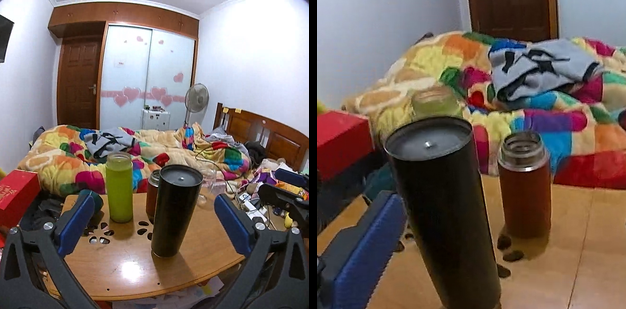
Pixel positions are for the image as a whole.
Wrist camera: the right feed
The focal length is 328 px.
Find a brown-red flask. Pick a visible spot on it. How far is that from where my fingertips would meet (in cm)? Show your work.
Where the fingertips would meet: pixel (523, 199), depth ≈ 12.9 cm
Brown-red flask: pixel (526, 183), depth ≈ 35.6 cm
Ahead = object depth − fingertip depth = 35.6 − 12.9 = 22.7 cm
Right of the fingertips ≈ 0.5 cm
Down from the fingertips ≈ 4.5 cm
Total distance = √(ahead² + right² + down²) = √(22.7² + 0.5² + 4.5²) = 23.1 cm
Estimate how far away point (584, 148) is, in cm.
66.8
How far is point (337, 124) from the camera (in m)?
0.71
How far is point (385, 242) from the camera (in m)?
0.10
